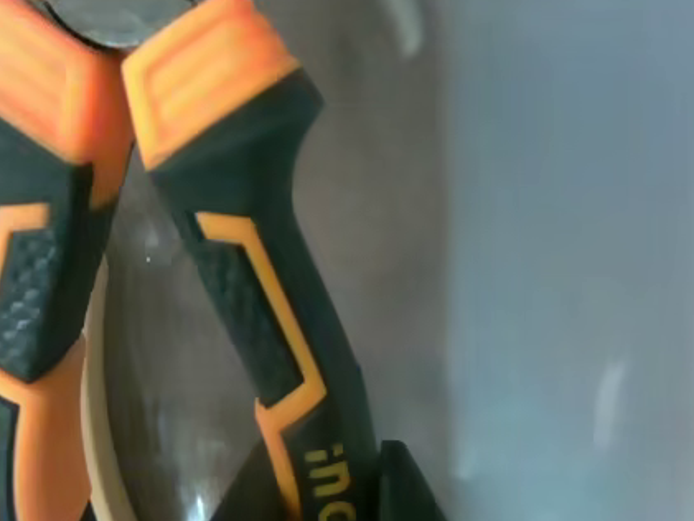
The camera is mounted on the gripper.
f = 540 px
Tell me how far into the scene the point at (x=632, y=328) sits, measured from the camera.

About 16.3 centimeters

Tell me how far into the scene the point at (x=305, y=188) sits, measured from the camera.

About 14.1 centimeters

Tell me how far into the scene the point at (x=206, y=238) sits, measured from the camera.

About 6.7 centimeters

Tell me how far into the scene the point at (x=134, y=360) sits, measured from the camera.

About 12.9 centimeters

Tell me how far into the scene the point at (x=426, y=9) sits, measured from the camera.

About 14.4 centimeters

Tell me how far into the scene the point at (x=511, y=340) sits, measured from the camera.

About 15.6 centimeters

